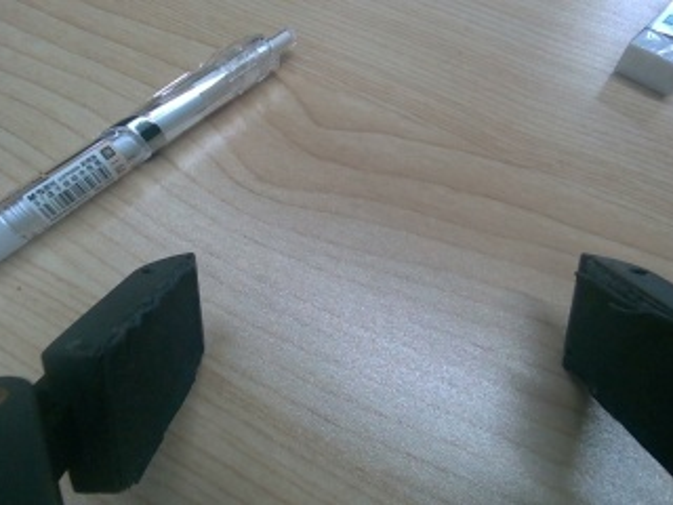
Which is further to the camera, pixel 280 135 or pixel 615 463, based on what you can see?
pixel 280 135

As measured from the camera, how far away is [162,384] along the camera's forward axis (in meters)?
0.074

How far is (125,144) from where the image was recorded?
0.120 meters

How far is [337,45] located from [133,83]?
66 mm

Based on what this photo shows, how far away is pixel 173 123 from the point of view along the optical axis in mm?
125

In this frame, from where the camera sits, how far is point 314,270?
112 millimetres

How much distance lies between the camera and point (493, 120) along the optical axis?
133 millimetres

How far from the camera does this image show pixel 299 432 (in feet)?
0.309

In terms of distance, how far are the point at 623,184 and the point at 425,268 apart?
6.1 centimetres

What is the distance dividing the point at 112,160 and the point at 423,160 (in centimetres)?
8.2

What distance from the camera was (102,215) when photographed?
4.73 inches

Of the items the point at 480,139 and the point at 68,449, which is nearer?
the point at 68,449

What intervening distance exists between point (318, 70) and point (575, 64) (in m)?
0.082

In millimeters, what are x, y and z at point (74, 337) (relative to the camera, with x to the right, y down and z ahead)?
(-35, 11, 62)

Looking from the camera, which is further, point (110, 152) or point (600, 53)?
point (600, 53)

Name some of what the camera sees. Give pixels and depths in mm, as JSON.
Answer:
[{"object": "pen", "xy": [97, 167], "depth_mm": 117}]

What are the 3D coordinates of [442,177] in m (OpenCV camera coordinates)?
(0.029, -0.020, 0.124)

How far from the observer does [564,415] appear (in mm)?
95
